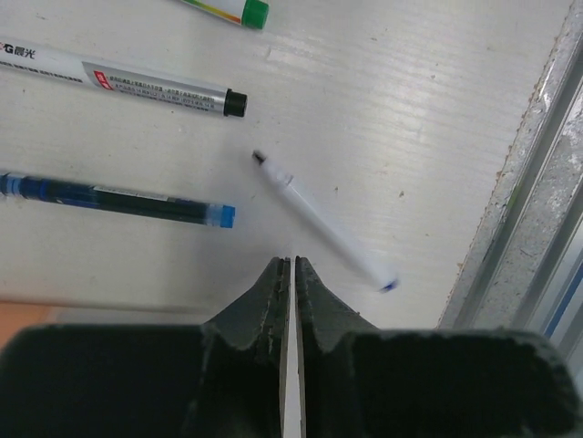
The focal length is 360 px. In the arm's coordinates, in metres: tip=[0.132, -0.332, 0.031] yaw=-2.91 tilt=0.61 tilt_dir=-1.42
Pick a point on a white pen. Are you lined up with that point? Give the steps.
White pen: pixel (349, 246)
Spot straight below the gripper: (290, 254)
Offset right in the image ≈ 0.026 m
Offset up in the image ≈ 0.003 m
Image right, in the arm's axes = (cos(yaw), sin(yaw)) = (cos(-2.91), sin(-2.91)) = (-0.973, -0.230)
Image up, in the arm's axes = (-sin(yaw), cos(yaw)) = (0.230, -0.973)
Move = offset right × image right + offset up × image up = 0.026 × (-0.973, -0.230) + 0.003 × (0.230, -0.973) = (-0.025, -0.009) m
Target = tip + move = (0.132, -0.332) + (-0.025, -0.009) = (0.107, -0.341) m
Distance to move = √((-0.025)² + (-0.009)²) = 0.027 m
Lined up (within 0.02 m)? 0.027 ≥ 0.02, so no
